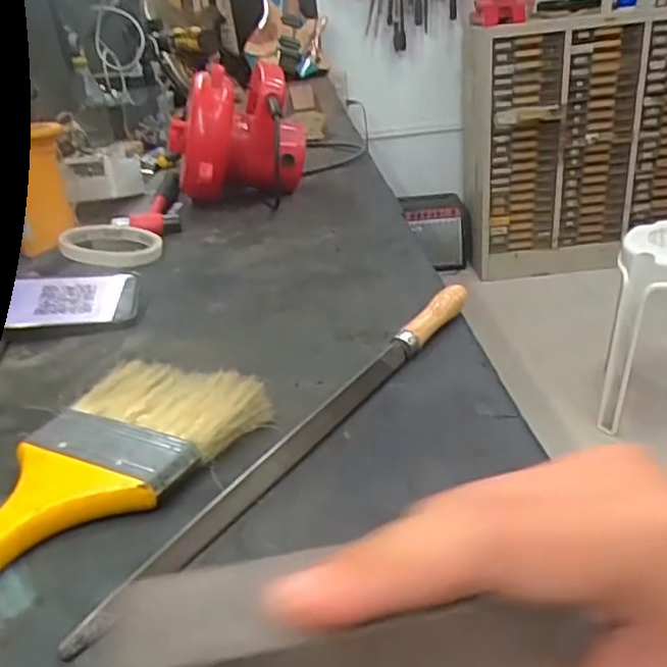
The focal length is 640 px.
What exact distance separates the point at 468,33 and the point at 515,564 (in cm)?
269.1

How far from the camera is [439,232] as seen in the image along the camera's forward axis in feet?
8.75

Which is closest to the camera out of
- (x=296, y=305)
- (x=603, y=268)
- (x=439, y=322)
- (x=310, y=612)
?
(x=310, y=612)

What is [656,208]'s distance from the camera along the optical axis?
2.44 meters

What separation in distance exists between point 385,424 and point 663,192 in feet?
8.05

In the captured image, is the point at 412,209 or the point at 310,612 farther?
the point at 412,209

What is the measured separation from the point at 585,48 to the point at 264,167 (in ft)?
6.40

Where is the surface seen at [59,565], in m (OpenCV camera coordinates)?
(-0.124, 0.105, 0.290)

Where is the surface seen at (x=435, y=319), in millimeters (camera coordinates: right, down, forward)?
(72, -10, 451)

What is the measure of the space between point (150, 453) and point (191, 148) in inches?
20.85

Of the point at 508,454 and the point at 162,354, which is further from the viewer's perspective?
the point at 162,354

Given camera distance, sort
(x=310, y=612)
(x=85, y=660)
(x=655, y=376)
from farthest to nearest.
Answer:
1. (x=655, y=376)
2. (x=85, y=660)
3. (x=310, y=612)

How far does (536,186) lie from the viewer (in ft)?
8.01

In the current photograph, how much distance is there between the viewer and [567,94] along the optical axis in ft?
7.55

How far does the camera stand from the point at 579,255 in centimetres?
253.1

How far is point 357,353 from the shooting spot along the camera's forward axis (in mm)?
451

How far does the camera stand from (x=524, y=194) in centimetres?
244.9

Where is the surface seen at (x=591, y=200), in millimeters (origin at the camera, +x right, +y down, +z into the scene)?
(979, -506, 2444)

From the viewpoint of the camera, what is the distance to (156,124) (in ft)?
4.45

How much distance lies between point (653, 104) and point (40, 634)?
253.2cm

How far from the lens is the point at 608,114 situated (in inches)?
91.44

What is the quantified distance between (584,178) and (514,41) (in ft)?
1.86

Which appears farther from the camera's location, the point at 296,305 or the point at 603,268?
the point at 603,268
